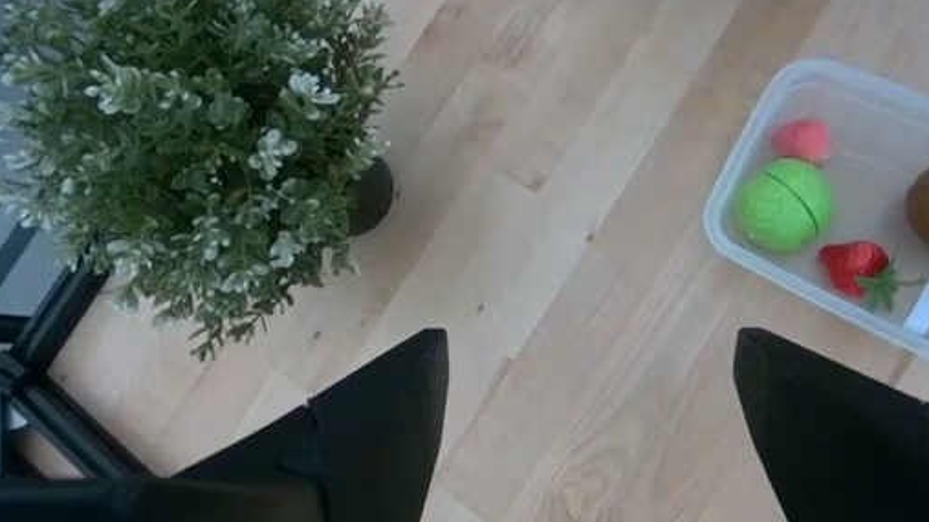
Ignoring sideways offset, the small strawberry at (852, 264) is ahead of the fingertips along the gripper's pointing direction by 21 cm.
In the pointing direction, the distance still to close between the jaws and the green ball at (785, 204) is 22 cm.
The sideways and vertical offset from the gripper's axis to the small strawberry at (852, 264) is 16 cm right and 6 cm down.
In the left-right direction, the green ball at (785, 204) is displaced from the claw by 12 cm right.
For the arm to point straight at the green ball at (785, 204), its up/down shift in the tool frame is 3 cm down.
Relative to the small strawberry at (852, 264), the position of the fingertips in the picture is lower.
